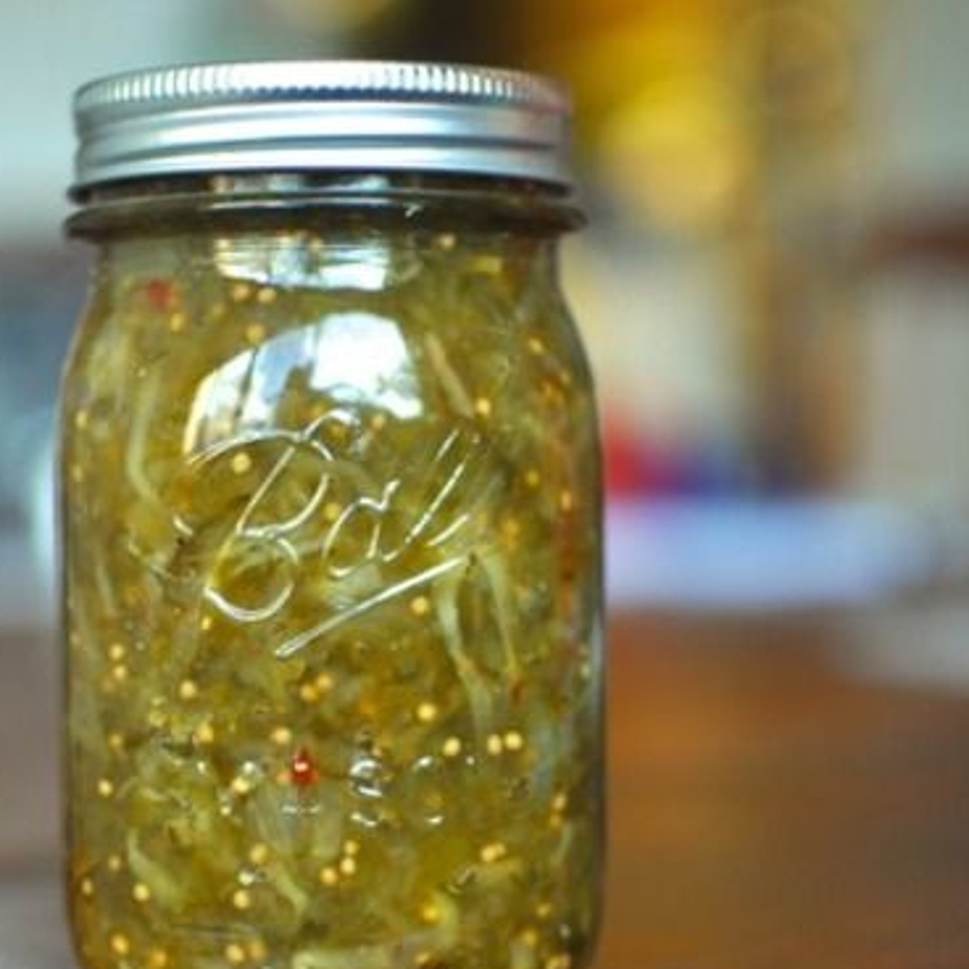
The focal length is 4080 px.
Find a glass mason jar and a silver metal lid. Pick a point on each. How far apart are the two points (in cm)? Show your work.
Glass mason jar: pixel (330, 562), depth ≈ 70.7 cm
Silver metal lid: pixel (322, 122), depth ≈ 71.0 cm
Difference across the image ≈ 7.7 cm
Depth difference = 71.0 - 70.7 = 0.3 cm
Total distance = √(difference across the image² + depth difference²) = √(7.7² + 0.3²) = 7.7 cm
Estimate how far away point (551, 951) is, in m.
0.728
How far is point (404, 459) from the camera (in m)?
0.711
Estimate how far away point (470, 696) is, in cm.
71.5
